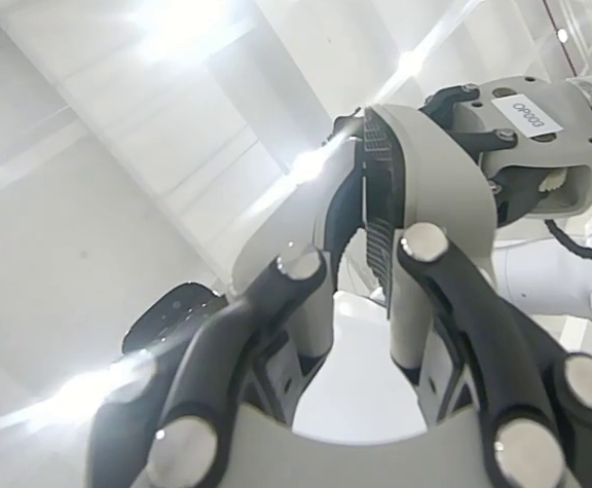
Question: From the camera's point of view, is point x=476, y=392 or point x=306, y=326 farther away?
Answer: Point x=306, y=326

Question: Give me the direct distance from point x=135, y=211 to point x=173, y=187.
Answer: 0.31 m

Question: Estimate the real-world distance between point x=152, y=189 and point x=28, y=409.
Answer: 1.31 m

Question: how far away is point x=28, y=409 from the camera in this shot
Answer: 3.03 m

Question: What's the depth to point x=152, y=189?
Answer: 3.10 m

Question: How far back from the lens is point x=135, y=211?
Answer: 3.27 m

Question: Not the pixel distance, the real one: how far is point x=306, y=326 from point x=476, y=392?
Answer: 0.04 m

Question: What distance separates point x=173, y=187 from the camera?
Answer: 3.18 m

